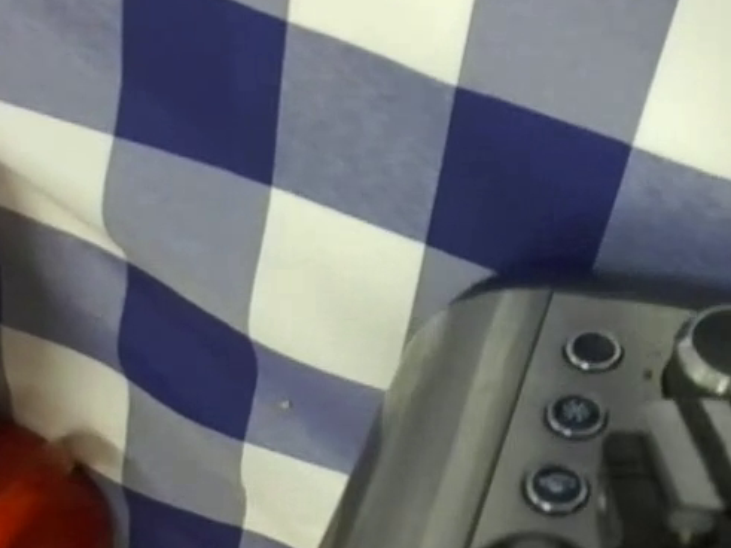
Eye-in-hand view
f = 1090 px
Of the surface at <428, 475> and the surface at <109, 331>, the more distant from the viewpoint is the surface at <109, 331>.
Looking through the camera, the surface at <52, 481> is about 34 cm away.
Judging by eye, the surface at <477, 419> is 21 cm from the camera.
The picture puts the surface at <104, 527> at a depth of 36 cm.
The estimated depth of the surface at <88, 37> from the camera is 27 cm.
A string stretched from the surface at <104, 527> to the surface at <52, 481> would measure 3 cm.
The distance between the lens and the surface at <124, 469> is 35 cm.
